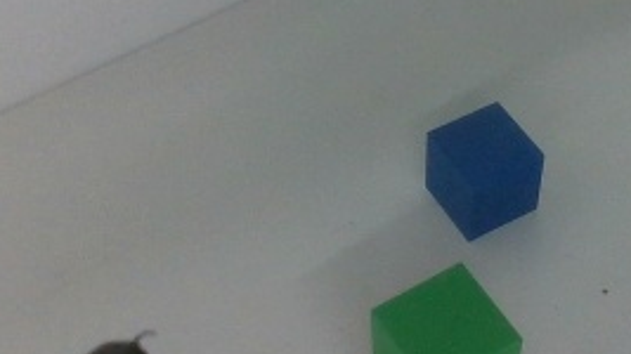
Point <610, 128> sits 66.2 centimetres from the camera.
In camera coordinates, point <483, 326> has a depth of 46.9 centimetres.
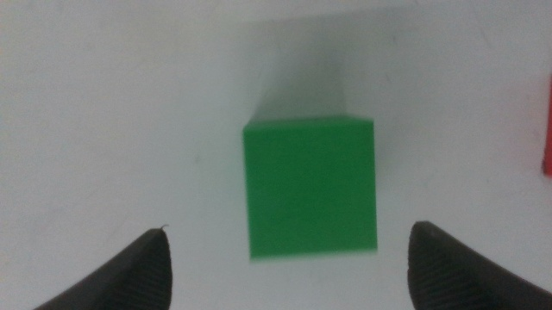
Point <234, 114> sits 18.8 centimetres from the camera.
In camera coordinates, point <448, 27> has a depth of 18.5 centimetres.
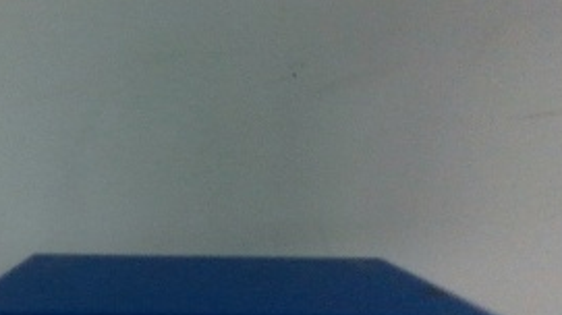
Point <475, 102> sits 19.6 centimetres from the camera.
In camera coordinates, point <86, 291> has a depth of 11.9 centimetres.
